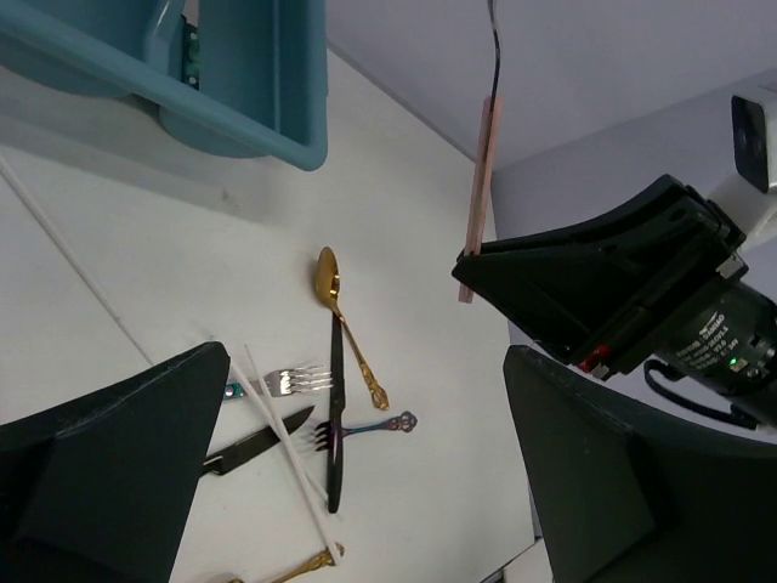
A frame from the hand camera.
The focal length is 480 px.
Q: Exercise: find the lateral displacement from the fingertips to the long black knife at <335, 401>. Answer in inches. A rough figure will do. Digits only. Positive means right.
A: -2
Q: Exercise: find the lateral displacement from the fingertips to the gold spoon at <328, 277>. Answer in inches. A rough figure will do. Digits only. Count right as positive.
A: -2
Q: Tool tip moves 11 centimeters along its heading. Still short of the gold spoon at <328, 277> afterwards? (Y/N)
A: Y
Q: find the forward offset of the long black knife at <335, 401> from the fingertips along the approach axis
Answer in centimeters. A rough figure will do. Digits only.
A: 15
